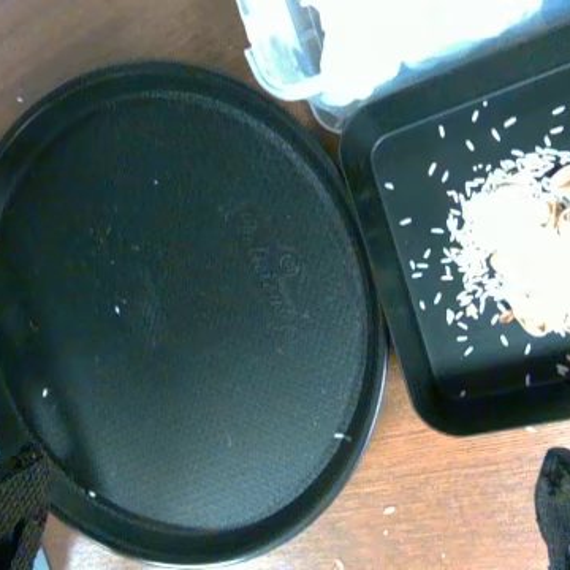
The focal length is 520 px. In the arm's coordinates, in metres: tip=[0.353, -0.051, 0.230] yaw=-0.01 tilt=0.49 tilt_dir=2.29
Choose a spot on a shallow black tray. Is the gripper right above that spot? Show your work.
Shallow black tray: at (421, 364)
Going straight down, the gripper lands at: (420, 315)
Gap right in the picture: about 0.002 m
Gap up in the picture: about -0.029 m
Picture right, in the arm's axes = (cos(yaw), sin(yaw)) = (cos(-0.01), sin(-0.01)) = (1.000, -0.010)
Picture up, in the arm's axes = (-sin(yaw), cos(yaw)) = (0.010, 1.000)
Move = gap right * picture right + gap up * picture up = 0.002 * (1.000, -0.010) + (-0.029) * (0.010, 1.000) = (0.002, -0.029) m
Goal = tip + move = (0.353, -0.051) + (0.002, -0.029) = (0.355, -0.080) m
Length of the move = sqrt(0.002^2 + (-0.029)^2) = 0.029 m
Lined up (within 0.02 m)? 0.029 >= 0.02, so no
